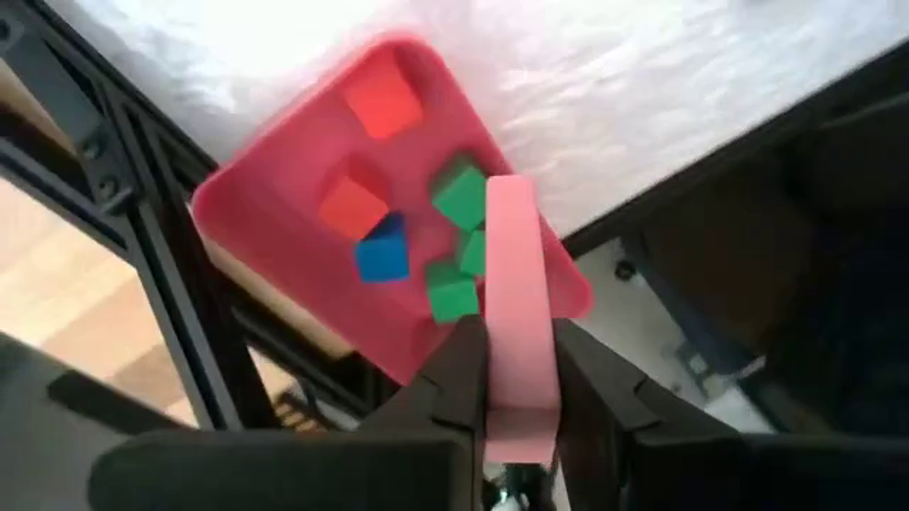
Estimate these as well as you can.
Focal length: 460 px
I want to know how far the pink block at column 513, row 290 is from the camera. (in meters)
0.103 meters from the camera.

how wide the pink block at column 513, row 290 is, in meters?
Probably around 0.014 meters.

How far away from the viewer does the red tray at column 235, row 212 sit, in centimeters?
Depth: 24.0 centimeters.

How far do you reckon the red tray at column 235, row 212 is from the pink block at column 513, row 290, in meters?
roughly 0.191 meters

